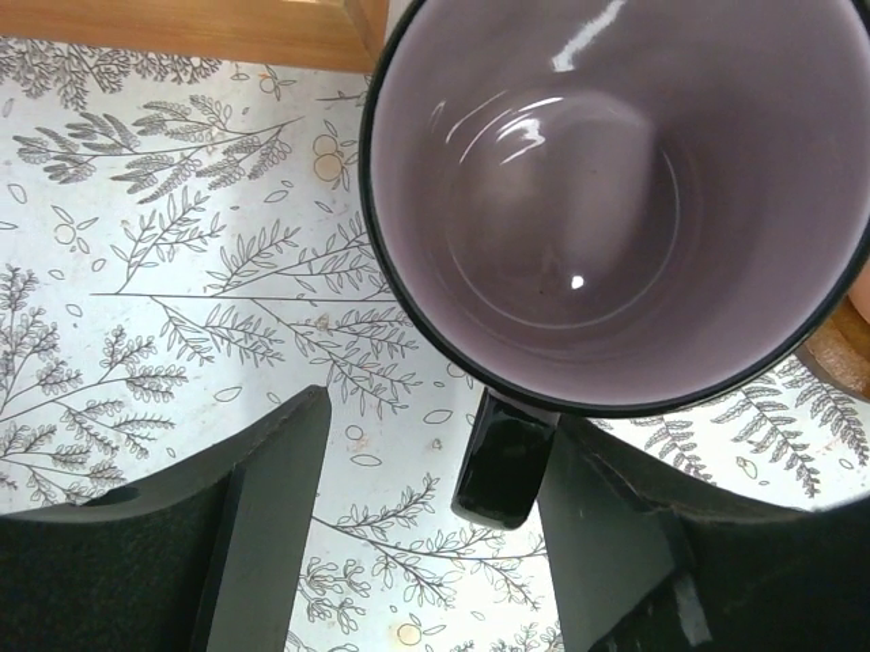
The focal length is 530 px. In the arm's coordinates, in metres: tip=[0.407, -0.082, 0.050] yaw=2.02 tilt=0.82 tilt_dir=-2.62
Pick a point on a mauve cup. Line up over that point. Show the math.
Mauve cup: pixel (617, 189)
Where the gripper would land: (435, 377)
Offset right in the picture: about 0.051 m
Offset up in the picture: about 0.057 m
Picture right, in the arm's axes = (cos(yaw), sin(yaw)) = (cos(2.02), sin(2.02)) = (-0.434, 0.901)
Picture up, in the arm's axes = (-sin(yaw), cos(yaw)) = (-0.901, -0.434)
Move = offset right * picture right + offset up * picture up = 0.051 * (-0.434, 0.901) + 0.057 * (-0.901, -0.434) = (-0.073, 0.021) m
New position = tip + move = (0.407, -0.082) + (-0.073, 0.021) = (0.334, -0.061) m
Length of the move = sqrt((-0.073)^2 + 0.021^2) = 0.076 m
Lined up already (within 0.02 m)? 0.076 >= 0.02, so no
